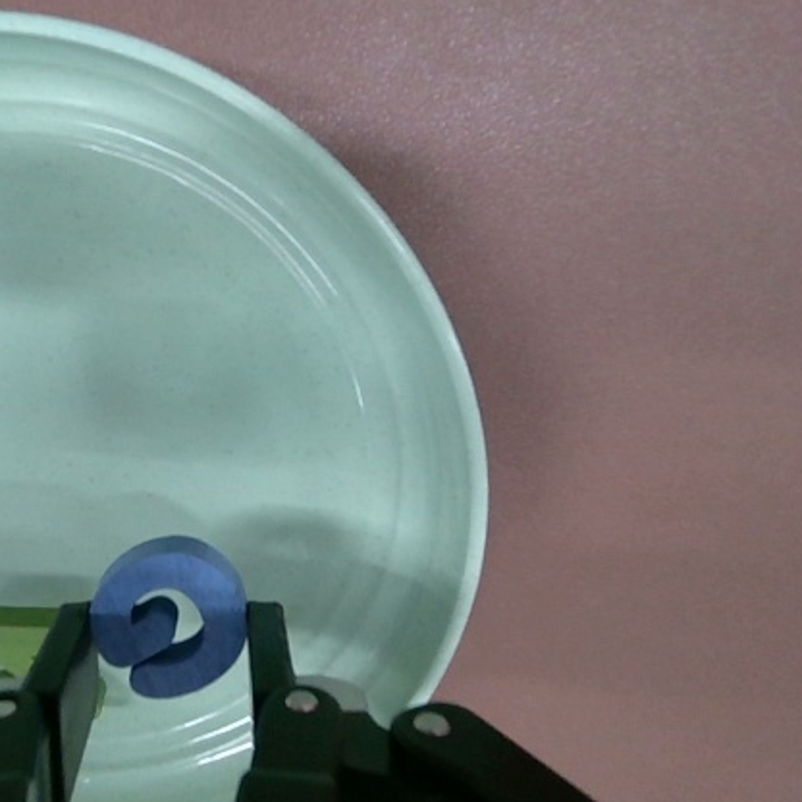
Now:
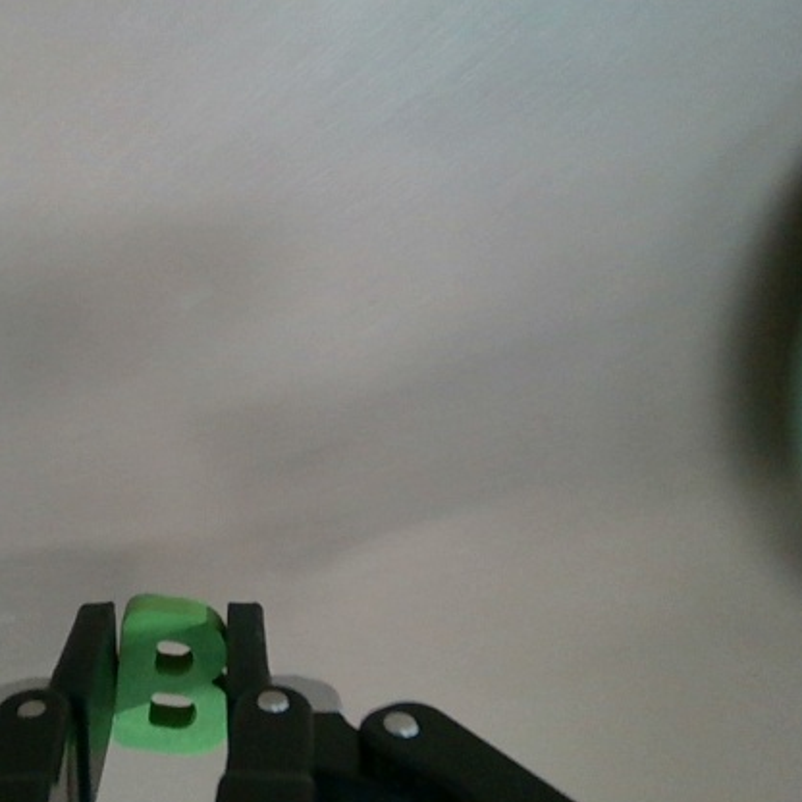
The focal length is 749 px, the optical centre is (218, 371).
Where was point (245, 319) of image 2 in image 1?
out of view
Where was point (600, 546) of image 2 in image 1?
out of view
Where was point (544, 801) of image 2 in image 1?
on the gripper
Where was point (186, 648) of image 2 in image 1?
moved
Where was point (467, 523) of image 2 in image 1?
out of view
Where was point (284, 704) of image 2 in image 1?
on the gripper
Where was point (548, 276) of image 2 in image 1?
out of view
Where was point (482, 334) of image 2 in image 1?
out of view
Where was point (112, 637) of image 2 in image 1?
on the gripper
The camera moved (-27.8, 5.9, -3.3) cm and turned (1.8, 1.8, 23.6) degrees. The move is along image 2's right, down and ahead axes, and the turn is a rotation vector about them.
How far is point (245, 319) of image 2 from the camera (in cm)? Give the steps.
Match in image 1: out of view, so can't triangulate
Estimated depth ≈ 19.8 cm
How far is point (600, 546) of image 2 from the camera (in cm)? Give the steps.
Match in image 1: out of view, so can't triangulate
Estimated depth ≈ 22.1 cm
